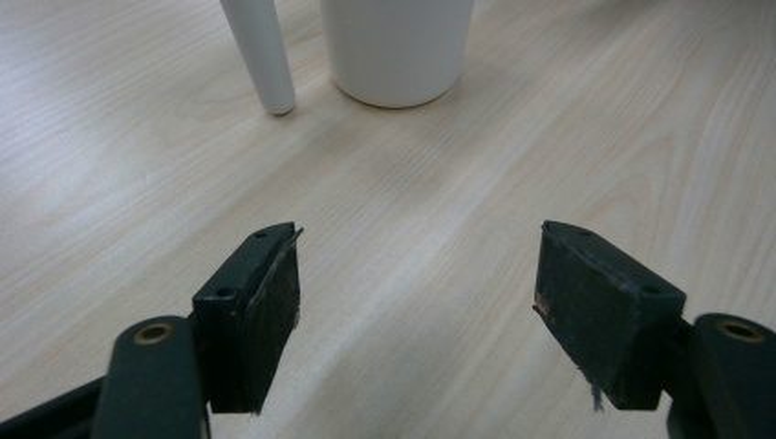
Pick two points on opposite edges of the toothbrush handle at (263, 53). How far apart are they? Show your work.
Physical size ≈ 1.9 cm
Edges: (244, 61), (283, 45)
Size in the image = √((283 − 244)² + (61 − 45)²) = 42 px
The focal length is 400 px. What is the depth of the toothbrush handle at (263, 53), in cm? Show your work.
Distance = focal length × physical size / size in the image = 400 × 1.9 / 42 = 18.1 cm
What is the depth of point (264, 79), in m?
0.180
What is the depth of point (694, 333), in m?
0.063
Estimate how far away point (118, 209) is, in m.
0.169
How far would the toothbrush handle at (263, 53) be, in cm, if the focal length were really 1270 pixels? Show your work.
Distance = focal length × physical size / size in the image = 1270 × 1.9 / 42 = 57.5 cm
